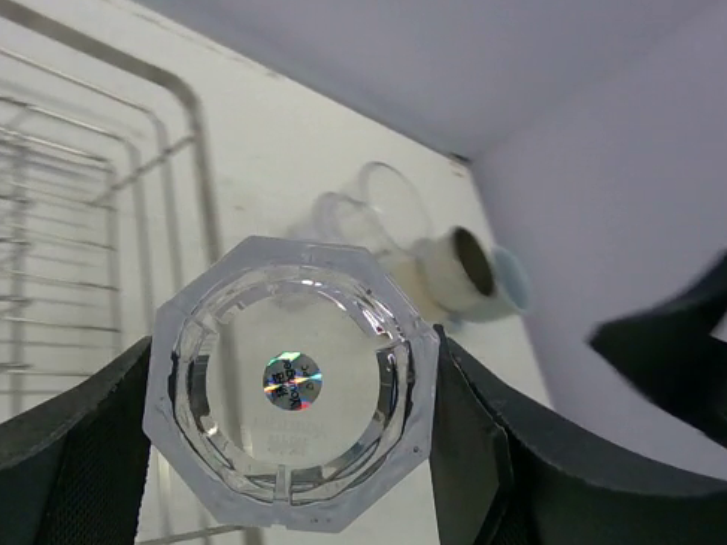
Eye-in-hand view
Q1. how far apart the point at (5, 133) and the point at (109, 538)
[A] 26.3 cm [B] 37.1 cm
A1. [B] 37.1 cm

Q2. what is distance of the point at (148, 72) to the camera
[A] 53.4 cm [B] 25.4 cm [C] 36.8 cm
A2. [C] 36.8 cm

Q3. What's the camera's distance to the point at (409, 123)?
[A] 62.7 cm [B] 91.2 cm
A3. [B] 91.2 cm

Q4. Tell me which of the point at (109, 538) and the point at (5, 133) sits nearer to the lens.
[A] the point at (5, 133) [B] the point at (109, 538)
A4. [B] the point at (109, 538)

